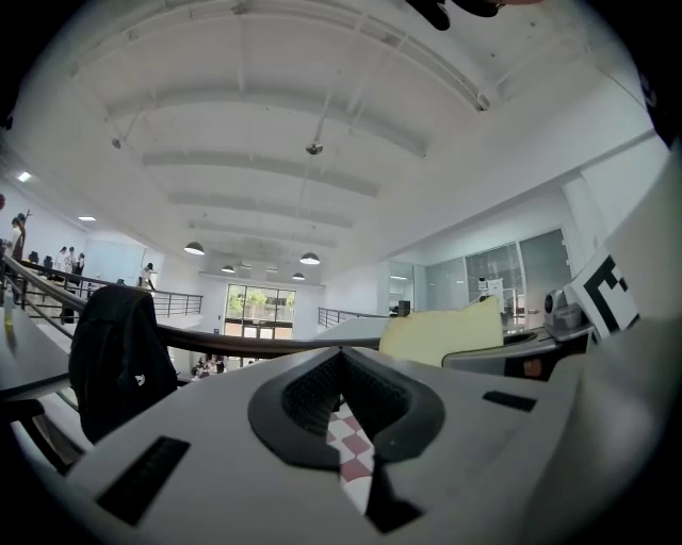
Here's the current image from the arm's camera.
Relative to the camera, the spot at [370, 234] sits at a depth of 12.1ft.
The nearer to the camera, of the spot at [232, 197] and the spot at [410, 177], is the spot at [410, 177].
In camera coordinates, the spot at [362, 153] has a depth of 8.0ft.
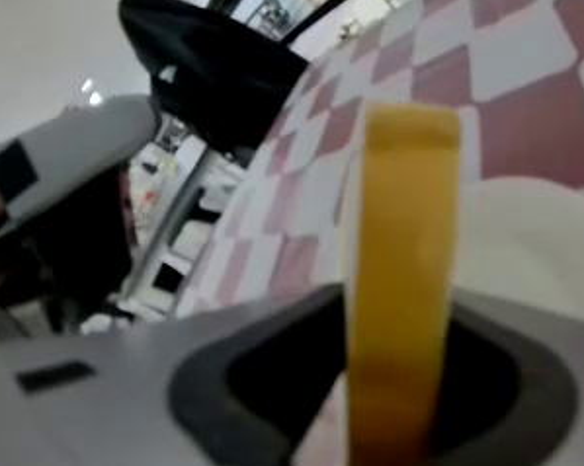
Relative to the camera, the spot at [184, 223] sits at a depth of 3.7ft.
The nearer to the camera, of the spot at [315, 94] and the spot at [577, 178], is the spot at [577, 178].
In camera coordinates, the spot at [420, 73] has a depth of 0.8ft.
